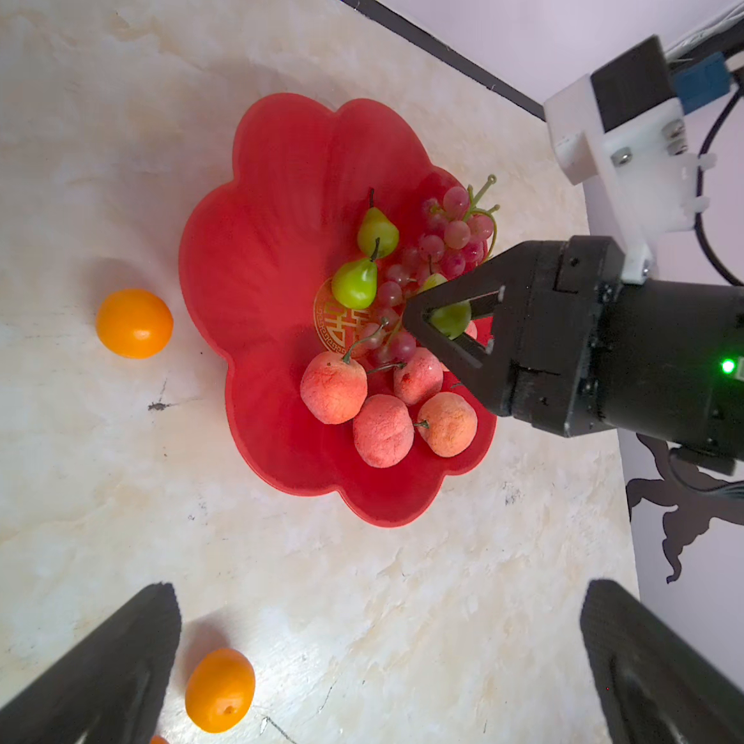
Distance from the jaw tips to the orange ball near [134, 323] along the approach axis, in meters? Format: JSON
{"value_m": 0.127}
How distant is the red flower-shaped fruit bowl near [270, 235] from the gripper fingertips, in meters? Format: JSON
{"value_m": 0.227}
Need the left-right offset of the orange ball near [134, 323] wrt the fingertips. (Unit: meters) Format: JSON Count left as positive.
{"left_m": 0.111}
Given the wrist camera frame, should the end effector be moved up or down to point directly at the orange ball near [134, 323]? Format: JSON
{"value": "up"}
